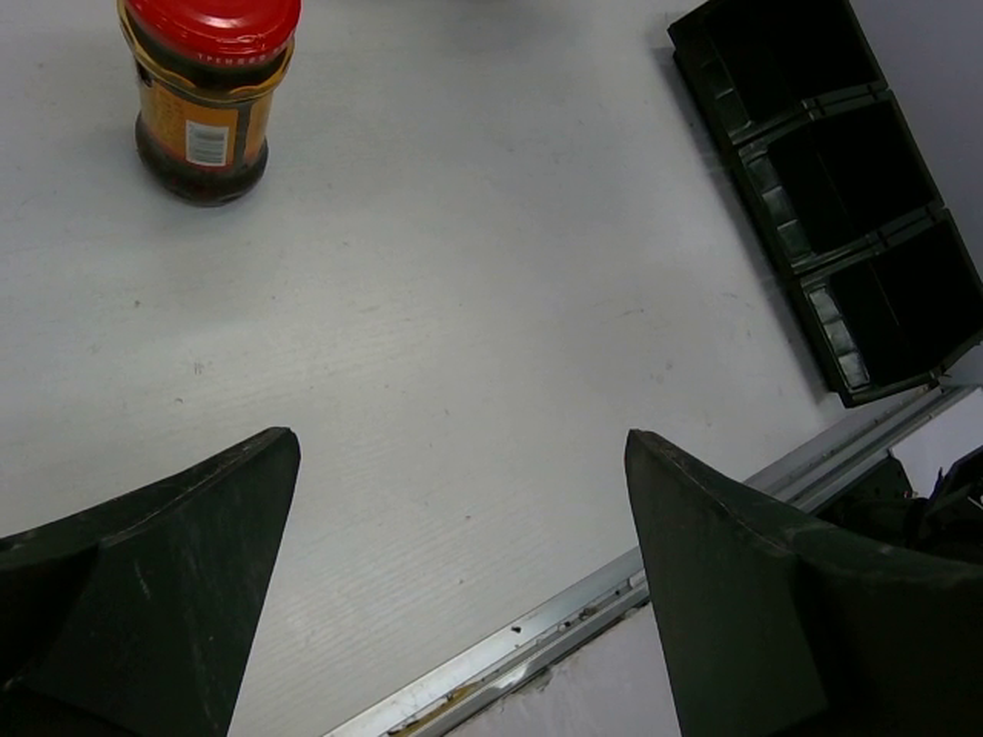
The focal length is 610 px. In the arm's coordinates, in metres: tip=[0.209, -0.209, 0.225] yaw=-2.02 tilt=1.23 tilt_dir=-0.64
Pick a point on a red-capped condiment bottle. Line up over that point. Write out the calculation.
Red-capped condiment bottle: pixel (212, 57)
Where the gripper would land: (295, 503)
Error right in the image: about -0.070 m
Error up in the image: about 0.153 m
Image right, in the arm's axes = (cos(yaw), sin(yaw)) = (cos(-2.02), sin(-2.02)) = (-0.434, -0.901)
Image up, in the arm's axes = (-sin(yaw), cos(yaw)) = (0.901, -0.434)
Move = error right * image right + error up * image up = -0.070 * (-0.434, -0.901) + 0.153 * (0.901, -0.434) = (0.168, -0.003) m
New position = tip + move = (0.209, -0.209) + (0.168, -0.003) = (0.377, -0.212) m
Distance to move = sqrt(0.168^2 + (-0.003)^2) = 0.168 m
Lined up before moving (within 0.02 m)? 0.168 >= 0.02, so no
